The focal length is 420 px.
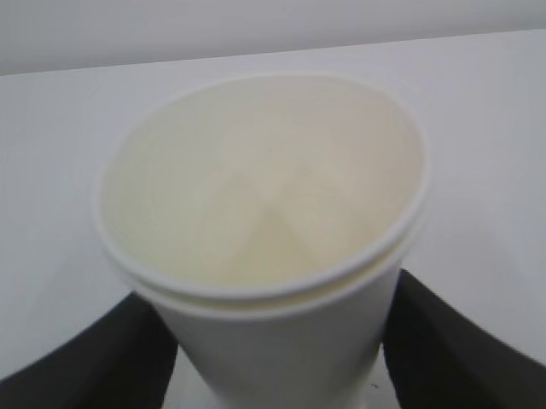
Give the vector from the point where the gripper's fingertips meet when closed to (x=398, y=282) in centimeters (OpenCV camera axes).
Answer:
(2.9, -1.0, -1.4)

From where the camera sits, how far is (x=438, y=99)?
12.73 inches

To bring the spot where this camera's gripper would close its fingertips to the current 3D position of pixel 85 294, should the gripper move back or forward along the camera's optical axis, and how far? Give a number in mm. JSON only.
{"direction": "forward", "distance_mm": 65}

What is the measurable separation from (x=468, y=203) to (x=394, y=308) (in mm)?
143

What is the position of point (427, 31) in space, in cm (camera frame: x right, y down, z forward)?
(15.0, -15.9, 41.5)

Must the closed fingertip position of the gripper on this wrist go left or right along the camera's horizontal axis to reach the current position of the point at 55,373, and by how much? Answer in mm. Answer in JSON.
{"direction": "left", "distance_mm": 39}

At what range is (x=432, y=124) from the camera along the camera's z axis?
29.4 cm

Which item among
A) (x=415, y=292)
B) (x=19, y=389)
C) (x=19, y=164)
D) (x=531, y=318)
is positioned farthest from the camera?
(x=19, y=164)

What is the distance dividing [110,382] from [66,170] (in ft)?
0.686

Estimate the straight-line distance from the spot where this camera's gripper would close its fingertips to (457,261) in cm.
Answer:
10.8

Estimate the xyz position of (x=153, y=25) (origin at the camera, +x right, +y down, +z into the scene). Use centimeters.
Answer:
(-11.8, -16.1, 40.5)

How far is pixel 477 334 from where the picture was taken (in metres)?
0.083

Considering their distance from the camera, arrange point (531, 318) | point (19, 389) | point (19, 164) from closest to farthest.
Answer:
point (19, 389)
point (531, 318)
point (19, 164)

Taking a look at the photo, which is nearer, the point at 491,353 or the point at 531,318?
the point at 491,353

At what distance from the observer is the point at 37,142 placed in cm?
28.2

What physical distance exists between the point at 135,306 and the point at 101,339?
14mm

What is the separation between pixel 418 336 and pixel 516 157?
21.3 cm

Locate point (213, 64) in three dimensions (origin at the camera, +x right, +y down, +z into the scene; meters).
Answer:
(-0.058, -0.120, 0.393)

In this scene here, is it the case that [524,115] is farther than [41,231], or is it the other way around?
[524,115]

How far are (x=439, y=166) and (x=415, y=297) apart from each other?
6.87 inches

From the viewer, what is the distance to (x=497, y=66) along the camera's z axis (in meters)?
0.361

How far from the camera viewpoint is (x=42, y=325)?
17.1cm

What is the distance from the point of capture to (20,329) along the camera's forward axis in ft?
0.555

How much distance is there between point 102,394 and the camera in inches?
2.88

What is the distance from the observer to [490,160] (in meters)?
0.258

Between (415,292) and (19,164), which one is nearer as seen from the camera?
(415,292)

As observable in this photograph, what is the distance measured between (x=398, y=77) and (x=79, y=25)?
0.989ft
